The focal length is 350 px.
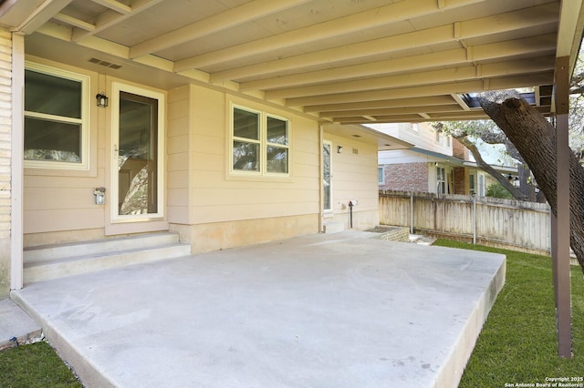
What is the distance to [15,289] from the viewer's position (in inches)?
128

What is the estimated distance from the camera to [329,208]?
886 centimetres

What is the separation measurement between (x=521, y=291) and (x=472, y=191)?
16.2 meters

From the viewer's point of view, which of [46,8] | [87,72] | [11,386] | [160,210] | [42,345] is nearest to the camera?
[11,386]

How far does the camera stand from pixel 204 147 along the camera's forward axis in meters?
5.27

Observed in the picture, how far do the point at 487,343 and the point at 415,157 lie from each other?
12.1 meters

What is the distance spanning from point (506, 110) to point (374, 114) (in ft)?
12.0

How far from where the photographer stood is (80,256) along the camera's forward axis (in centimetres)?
407

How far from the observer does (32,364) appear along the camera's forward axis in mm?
2236

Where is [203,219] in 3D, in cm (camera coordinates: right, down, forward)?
(-133, 39, 524)

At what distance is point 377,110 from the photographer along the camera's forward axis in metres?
6.82

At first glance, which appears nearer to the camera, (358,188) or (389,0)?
(389,0)

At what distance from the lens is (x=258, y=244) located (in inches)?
239

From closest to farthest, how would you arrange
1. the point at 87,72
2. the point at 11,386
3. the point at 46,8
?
1. the point at 11,386
2. the point at 46,8
3. the point at 87,72

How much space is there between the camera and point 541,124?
132 inches

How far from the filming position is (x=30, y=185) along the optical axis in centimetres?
396

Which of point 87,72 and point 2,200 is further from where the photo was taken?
point 87,72

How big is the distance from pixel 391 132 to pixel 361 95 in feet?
24.1

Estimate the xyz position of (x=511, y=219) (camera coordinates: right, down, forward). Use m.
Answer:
(5.76, 0.68, 9.19)

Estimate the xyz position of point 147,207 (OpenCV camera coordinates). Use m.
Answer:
(-2.13, 0.19, 5.14)

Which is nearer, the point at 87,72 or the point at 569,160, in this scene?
the point at 569,160

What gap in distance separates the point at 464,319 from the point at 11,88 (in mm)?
4376

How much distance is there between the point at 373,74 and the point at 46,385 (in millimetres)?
4477
